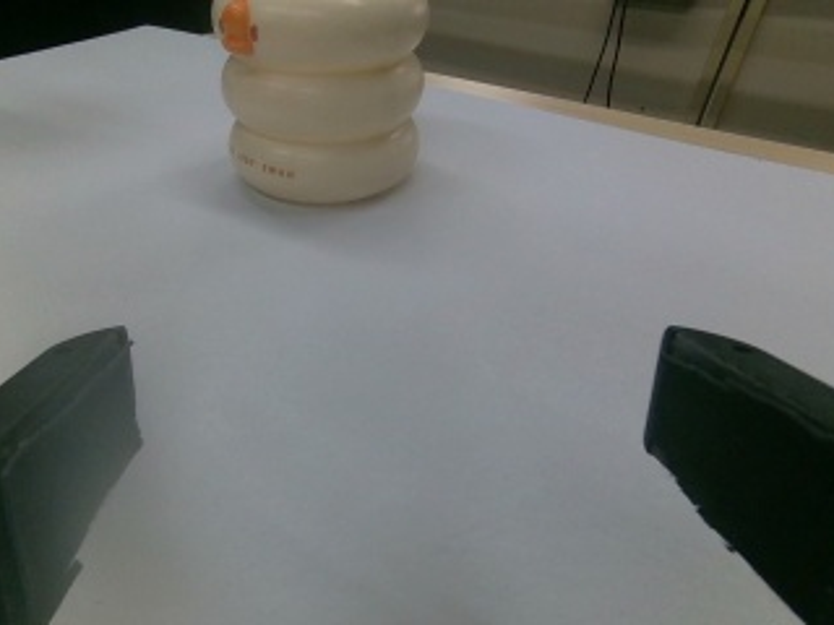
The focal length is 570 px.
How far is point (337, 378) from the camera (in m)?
0.19
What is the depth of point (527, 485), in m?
0.16
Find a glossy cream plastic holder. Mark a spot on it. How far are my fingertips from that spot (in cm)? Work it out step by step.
Where the fingertips would meet: pixel (382, 344), depth: about 11.2 cm
Glossy cream plastic holder: pixel (321, 69), depth: about 24.6 cm
Forward = object depth - fingertip depth = 24.6 - 11.2 = 13.4 cm
Right of the fingertips: about -1.6 cm
Down from the fingertips: about -11.2 cm
Straight-line distance = sqrt(forward^2 + right^2 + down^2) = sqrt(13.4^2 + (-1.6)^2 + (-11.2)^2) = 17.5 cm
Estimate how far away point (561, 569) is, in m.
0.14
